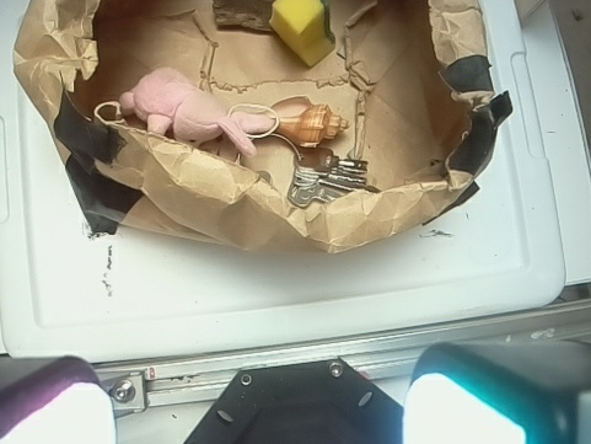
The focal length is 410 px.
camera depth of the spot at pixel (38, 20) ... 19.5 centimeters.
lens-to-spot at pixel (381, 74) distance ... 31.0 centimeters.
camera-to-spot at pixel (408, 359) distance ... 29.2 centimeters.
depth of the spot at pixel (48, 224) ... 27.8 centimeters.
the spot at pixel (155, 42) depth from viewpoint ... 29.8 centimeters.
the spot at pixel (576, 134) range from camera ... 32.4 centimeters.
measured depth of the spot at pixel (318, 224) ... 19.9 centimeters.
